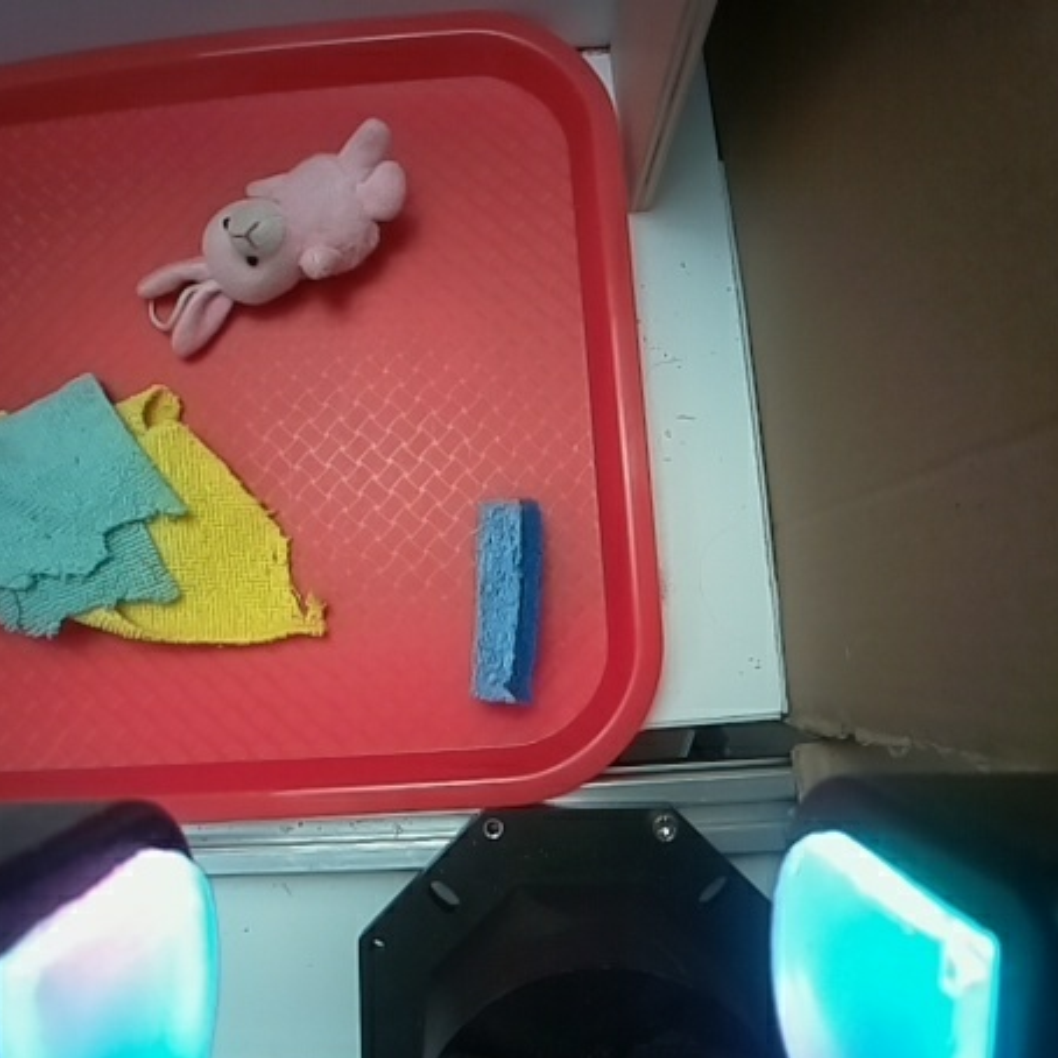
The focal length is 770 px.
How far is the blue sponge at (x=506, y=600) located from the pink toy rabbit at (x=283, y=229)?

158 millimetres

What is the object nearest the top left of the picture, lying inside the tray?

A pink plush rabbit

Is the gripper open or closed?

The gripper is open.

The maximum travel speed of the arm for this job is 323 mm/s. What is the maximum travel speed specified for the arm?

323 mm/s

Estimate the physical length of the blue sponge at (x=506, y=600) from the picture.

74 millimetres

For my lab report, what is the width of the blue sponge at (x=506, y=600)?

23 millimetres

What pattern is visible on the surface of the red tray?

A woven, basket-like pattern

